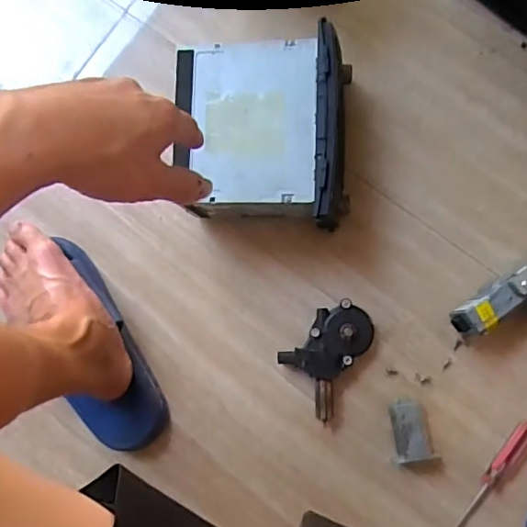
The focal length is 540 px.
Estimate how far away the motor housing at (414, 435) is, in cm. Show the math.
Endpoints: (408, 398), (418, 462)
Physical size ≈ 7.6 cm
Size in pixels = √((418 - 408)² + (462 - 398)²) = 65 px
Depth = focal length · physical size / size in pixels = 540 · 7.6 / 65 = 63.1 cm
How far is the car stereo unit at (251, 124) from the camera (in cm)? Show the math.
Endpoints: (322, 17), (322, 228)
Physical size ≈ 24.1 cm
Size in pixels = 228 - 17 = 211 px
Depth = focal length · physical size / size in pixels = 540 · 24.1 / 211 = 61.7 cm
